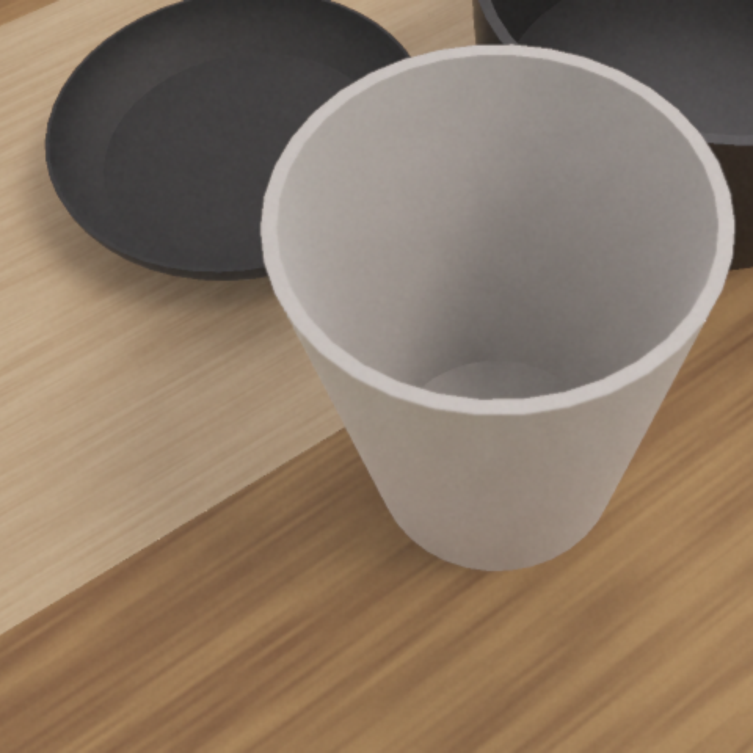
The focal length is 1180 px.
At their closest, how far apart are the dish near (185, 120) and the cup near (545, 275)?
About 3.8cm

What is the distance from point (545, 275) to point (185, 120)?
About 14.6cm

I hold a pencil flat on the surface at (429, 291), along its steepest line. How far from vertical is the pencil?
About 8 deg

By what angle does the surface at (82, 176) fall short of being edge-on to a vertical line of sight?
About 49 deg

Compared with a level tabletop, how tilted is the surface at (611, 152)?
About 82 deg

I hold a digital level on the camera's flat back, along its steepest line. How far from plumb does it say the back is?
About 58 deg

